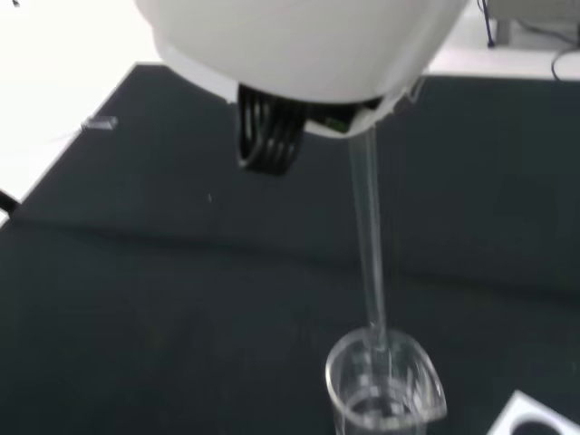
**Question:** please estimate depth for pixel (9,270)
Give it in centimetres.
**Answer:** Maybe 58.2cm.

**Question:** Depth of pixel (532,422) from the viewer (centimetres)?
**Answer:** 33.4cm, roughly.

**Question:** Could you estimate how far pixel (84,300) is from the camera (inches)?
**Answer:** Depth: 21.4in.

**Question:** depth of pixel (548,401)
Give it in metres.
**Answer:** Roughly 0.426m.

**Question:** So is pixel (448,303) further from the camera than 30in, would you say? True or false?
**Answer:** false

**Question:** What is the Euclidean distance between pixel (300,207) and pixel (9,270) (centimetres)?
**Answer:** About 31.1cm.

